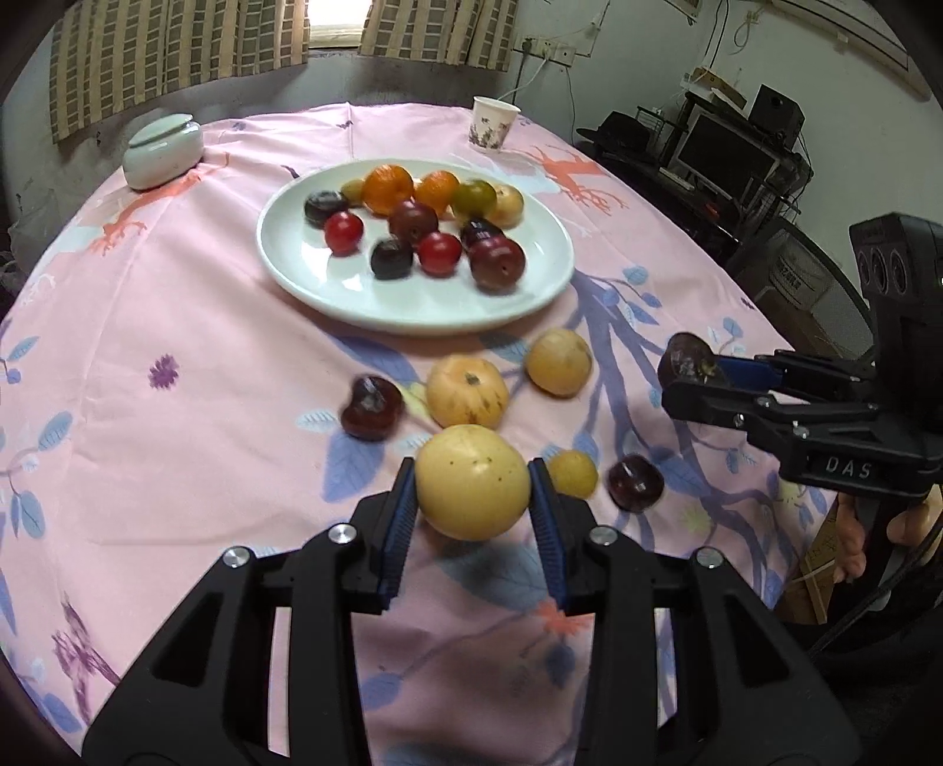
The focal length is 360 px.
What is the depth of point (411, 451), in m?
0.18
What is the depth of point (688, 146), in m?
1.13
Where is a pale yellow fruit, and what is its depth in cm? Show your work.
Pixel: (472, 482)
Opposite edges: (416, 487), (529, 477)
Size in pixels = sqrt((529 - 416)^2 + (487 - 477)^2) = 113 px
Real size: about 3.3 cm
Depth = focal length * real size / size in pixels = 360 * 3.3 / 113 = 10.5 cm
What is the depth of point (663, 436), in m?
0.22
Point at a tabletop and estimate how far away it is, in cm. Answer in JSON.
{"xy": [177, 329], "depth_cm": 19.0}
